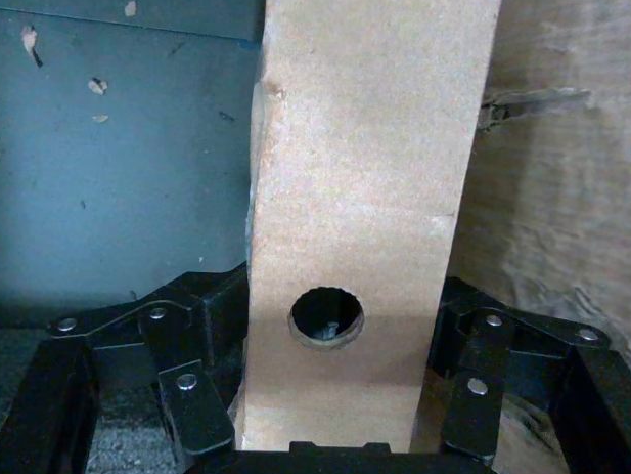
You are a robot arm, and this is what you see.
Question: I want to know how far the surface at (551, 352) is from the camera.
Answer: ~10.6 centimeters

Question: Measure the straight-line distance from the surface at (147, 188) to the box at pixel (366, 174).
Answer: ~18.3 centimeters

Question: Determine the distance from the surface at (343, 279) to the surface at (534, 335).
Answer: ~4.8 centimeters

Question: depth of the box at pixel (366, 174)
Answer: ~11.1 centimeters

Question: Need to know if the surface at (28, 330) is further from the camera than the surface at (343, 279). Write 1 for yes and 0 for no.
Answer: 1

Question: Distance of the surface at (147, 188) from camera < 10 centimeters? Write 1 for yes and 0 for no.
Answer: 0

